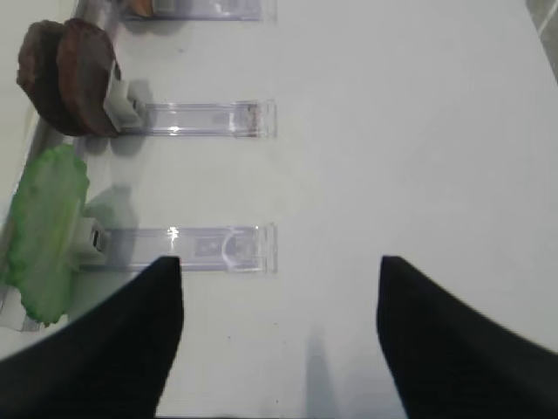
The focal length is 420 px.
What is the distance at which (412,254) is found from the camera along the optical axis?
0.34 m

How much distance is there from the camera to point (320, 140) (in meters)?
0.38

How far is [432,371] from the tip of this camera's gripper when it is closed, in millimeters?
49

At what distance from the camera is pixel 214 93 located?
1.336 ft

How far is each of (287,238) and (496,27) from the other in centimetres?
32.4

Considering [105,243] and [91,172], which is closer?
[105,243]

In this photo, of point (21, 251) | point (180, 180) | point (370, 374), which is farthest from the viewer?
point (180, 180)

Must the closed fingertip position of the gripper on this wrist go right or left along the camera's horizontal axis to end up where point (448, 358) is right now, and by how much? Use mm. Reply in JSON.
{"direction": "right", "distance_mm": 31}

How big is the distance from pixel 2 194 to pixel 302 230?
0.25m

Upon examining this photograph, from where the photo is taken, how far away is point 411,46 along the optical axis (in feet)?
1.43

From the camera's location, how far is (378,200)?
0.36 m

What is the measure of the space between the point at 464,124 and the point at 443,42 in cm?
10.3

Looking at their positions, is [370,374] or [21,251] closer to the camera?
[21,251]

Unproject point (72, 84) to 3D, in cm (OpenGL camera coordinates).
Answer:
(-14.8, 7.9, -30.5)

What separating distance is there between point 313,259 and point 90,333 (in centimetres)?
26.2

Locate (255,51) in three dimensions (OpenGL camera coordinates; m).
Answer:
(-0.026, 0.146, -0.432)

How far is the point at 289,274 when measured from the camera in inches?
12.87

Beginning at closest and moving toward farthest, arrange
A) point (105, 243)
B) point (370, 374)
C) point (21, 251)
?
point (21, 251)
point (370, 374)
point (105, 243)

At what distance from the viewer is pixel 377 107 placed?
0.40m

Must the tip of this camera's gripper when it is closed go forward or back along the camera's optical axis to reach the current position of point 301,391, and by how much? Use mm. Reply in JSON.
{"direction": "forward", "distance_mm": 167}

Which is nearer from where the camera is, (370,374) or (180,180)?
(370,374)

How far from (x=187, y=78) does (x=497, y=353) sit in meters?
0.39

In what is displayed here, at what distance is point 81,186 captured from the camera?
31.5 cm

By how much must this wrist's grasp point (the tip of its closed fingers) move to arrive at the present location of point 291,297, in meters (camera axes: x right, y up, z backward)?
(0.008, -0.050, -0.196)

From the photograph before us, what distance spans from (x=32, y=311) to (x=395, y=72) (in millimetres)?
362

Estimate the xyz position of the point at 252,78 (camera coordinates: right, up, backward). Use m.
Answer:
(-0.029, 0.115, -0.417)

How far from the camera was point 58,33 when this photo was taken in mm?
324
